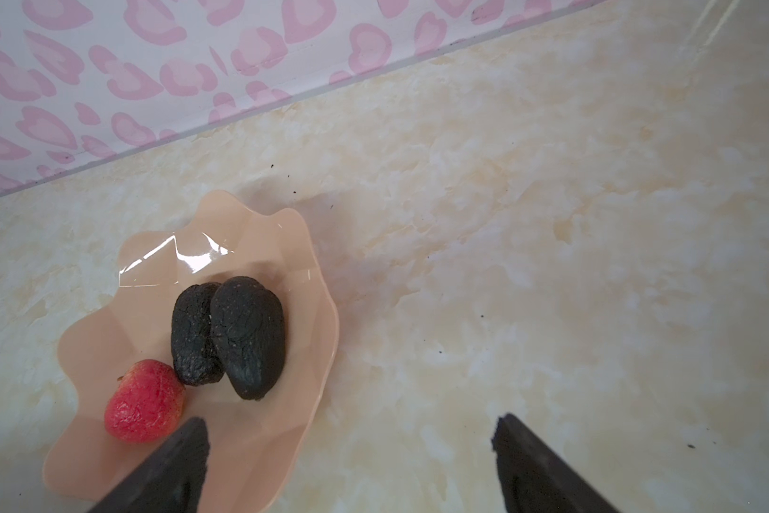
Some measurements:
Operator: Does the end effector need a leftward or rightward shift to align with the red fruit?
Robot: left
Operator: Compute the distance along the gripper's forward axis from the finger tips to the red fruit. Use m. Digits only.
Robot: 0.103
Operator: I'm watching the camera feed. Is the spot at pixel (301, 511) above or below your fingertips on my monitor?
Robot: below
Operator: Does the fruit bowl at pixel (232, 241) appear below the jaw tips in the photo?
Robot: no
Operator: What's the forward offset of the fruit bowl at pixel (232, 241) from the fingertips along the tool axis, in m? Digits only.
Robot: 0.221
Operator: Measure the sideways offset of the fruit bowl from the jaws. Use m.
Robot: 0.109 left
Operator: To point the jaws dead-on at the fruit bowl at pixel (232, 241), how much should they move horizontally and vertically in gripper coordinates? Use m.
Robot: 0.109 left; 0.043 down
